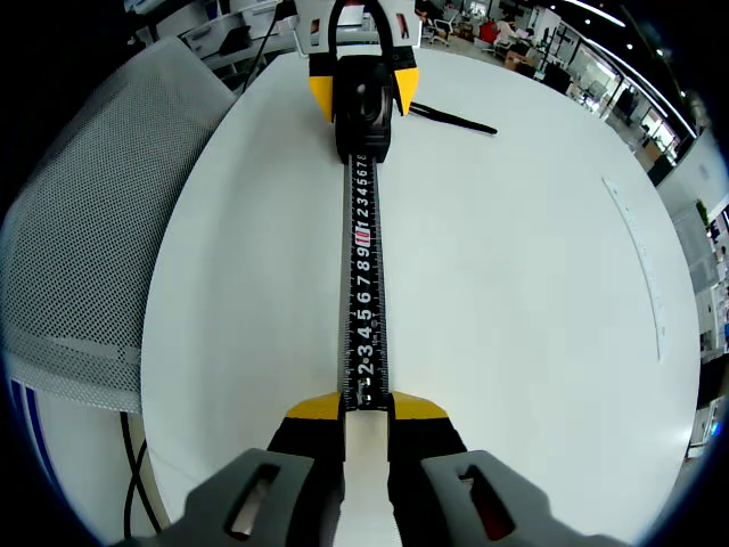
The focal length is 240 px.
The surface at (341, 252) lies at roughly 15.4 cm from the camera.
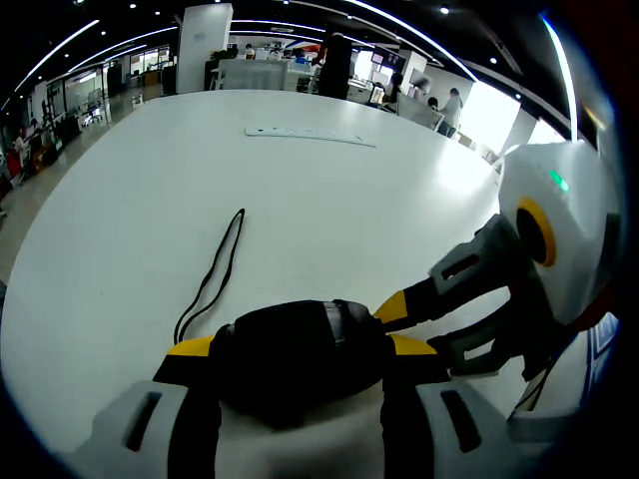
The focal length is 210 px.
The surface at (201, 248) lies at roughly 17.4 cm from the camera.
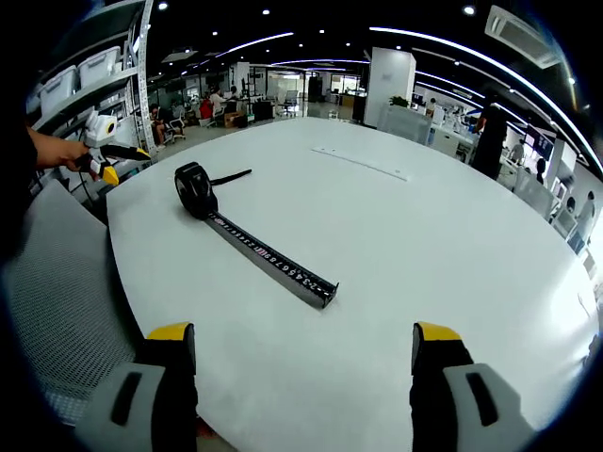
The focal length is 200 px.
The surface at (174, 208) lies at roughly 32.7 cm from the camera.
